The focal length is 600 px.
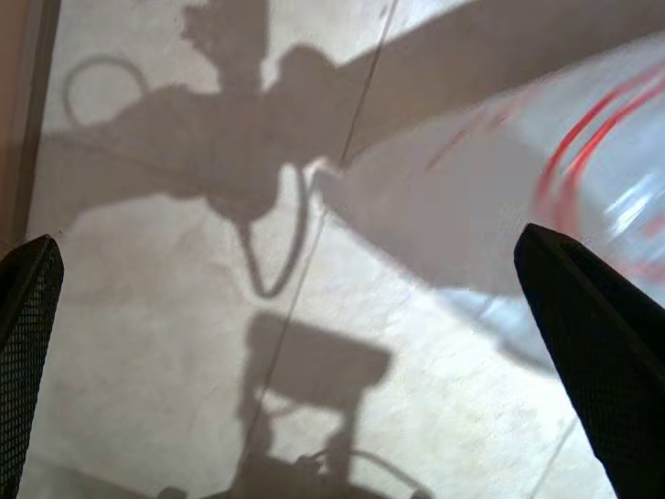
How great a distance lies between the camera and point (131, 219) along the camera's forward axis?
1.989 feet

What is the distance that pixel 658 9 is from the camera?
1.806 ft

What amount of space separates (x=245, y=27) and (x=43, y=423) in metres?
0.507

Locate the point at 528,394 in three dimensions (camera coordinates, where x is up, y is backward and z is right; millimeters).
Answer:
(-148, -640, 196)

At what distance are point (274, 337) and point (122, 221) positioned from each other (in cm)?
20.5

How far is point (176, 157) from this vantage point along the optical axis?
0.589 meters

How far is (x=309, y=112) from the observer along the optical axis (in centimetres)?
57.5

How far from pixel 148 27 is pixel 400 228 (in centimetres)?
31.1

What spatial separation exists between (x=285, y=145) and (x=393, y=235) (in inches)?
5.43

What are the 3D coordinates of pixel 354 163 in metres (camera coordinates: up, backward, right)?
(0.082, -0.587, 0.018)

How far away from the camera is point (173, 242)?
61.1 cm

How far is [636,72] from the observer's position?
56.1cm

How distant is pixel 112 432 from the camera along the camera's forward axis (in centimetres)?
66.8

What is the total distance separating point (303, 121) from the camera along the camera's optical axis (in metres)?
0.578

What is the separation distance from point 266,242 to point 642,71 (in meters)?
0.361

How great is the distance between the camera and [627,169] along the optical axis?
0.576 metres

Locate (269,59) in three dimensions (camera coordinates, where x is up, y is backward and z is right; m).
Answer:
(0.179, -0.564, -0.061)

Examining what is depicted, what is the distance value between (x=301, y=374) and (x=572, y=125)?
35.2 cm
